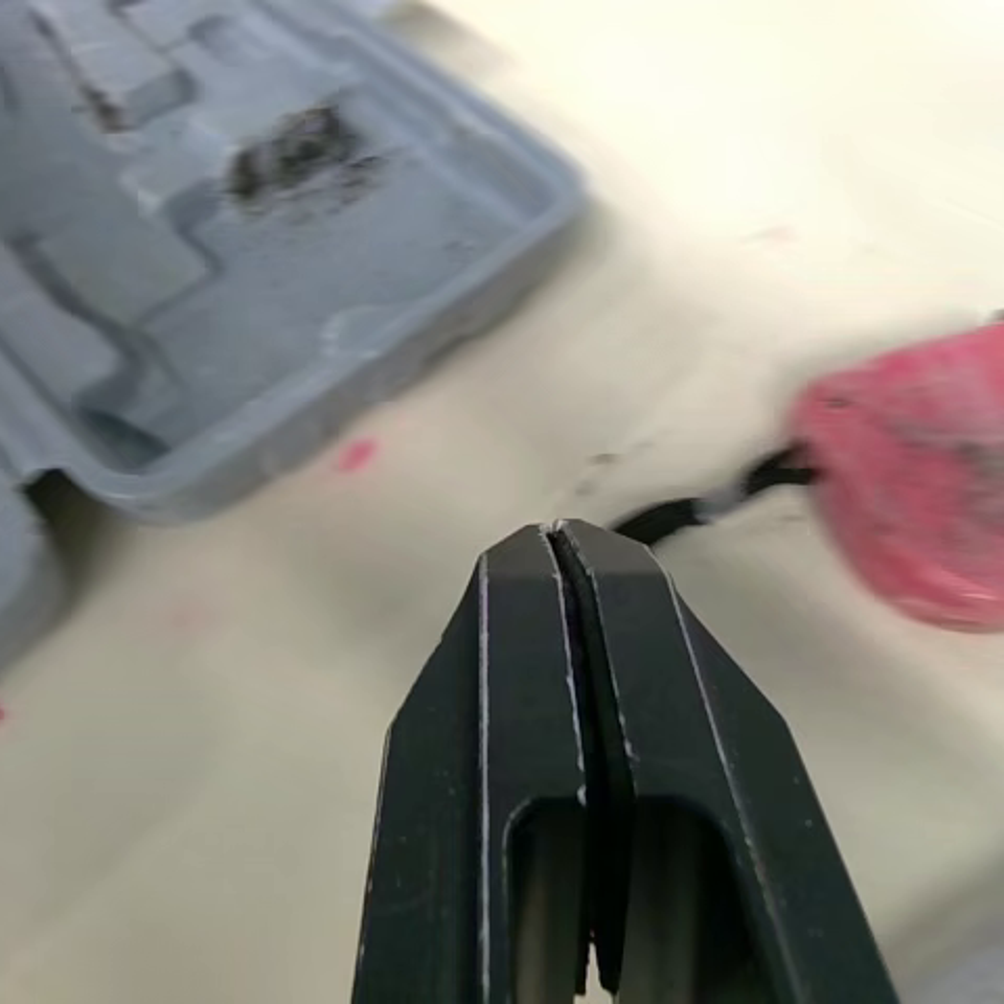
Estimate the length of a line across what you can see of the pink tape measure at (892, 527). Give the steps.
True span ≈ 5.0 cm
Endpoints: (832, 373), (930, 624)
Span in pixels = sqrt((930 - 832)^2 + (624 - 373)^2) = 269 px
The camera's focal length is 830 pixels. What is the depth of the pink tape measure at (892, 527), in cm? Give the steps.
Depth = focal length * true span / span in pixels = 830 * 5.0 / 269 = 15.4 cm
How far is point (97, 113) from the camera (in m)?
0.21
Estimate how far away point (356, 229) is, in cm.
19.5
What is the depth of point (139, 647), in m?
0.15
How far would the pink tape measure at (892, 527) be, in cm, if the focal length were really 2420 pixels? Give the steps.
Depth = focal length * true span / span in pixels = 2420 * 5.0 / 269 = 45.0 cm
